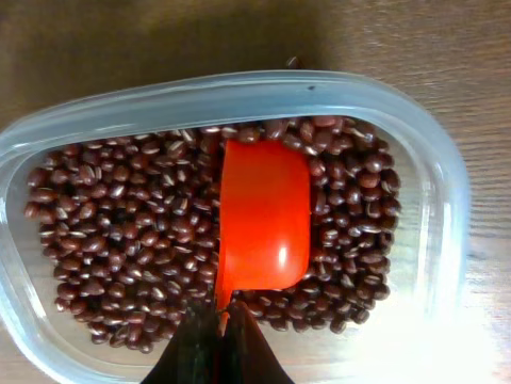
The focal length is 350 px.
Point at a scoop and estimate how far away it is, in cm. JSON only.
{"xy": [264, 181], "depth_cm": 10.6}
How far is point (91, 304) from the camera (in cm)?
14.5
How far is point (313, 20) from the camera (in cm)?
14.6
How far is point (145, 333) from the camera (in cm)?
14.7
